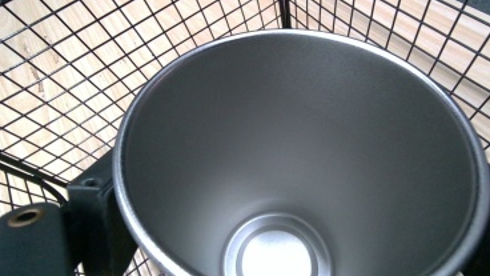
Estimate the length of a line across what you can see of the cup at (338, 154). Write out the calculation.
Actual size ≈ 8.1 cm
Edges: (113, 154), (484, 154)
Size in the image = 484 - 113 = 371 px
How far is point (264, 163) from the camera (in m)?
0.11
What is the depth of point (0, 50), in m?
0.33
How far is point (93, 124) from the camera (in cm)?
24.8
